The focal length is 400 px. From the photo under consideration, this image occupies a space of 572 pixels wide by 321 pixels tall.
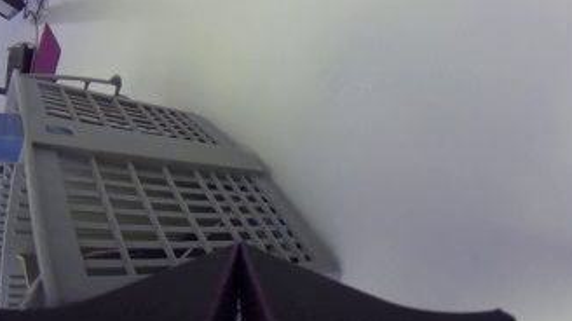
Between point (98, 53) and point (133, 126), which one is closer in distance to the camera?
point (133, 126)

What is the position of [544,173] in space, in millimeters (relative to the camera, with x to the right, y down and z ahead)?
(87, 5, 112)

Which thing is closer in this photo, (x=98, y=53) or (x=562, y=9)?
(x=562, y=9)

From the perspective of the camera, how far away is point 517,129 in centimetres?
12.1

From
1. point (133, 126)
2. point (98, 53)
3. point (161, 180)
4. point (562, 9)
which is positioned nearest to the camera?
point (562, 9)

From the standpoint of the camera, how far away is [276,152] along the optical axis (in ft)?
0.652

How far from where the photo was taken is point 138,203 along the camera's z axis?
0.125 metres

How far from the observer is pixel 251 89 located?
217 millimetres

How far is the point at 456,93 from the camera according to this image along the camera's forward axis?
0.452ft

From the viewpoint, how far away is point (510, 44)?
0.123 metres

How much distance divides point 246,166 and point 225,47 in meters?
0.090

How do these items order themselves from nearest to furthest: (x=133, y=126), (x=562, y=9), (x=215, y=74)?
1. (x=562, y=9)
2. (x=133, y=126)
3. (x=215, y=74)

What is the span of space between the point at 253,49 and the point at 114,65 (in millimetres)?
220

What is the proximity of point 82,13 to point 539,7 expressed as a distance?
0.570m

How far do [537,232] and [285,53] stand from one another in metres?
0.147

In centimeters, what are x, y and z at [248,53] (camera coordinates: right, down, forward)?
(-2.1, -6.2, 22.2)

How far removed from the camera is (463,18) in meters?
0.136

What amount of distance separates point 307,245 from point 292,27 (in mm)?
111

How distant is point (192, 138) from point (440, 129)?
0.116 m

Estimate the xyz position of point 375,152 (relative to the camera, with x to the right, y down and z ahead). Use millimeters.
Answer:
(37, -3, 160)

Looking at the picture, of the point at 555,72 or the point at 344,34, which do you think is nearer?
the point at 555,72

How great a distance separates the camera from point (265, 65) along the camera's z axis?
21.0 centimetres

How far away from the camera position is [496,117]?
4.97 inches
